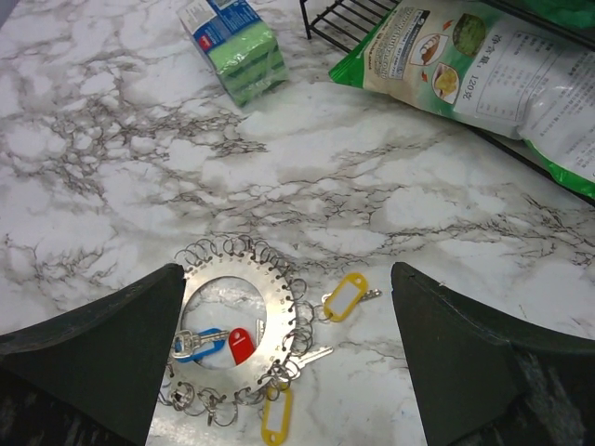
Using column numbers that increase to the right, is the column of the red-headed key at pixel (x=243, y=347) the bigger number compared with the yellow plastic tag at pixel (x=346, y=296)?
no
Picture this frame reflected across its horizontal center line. On which side of the red-headed key at pixel (x=243, y=347), right or left, does the yellow plastic tag at pixel (x=346, y=296) land?
right
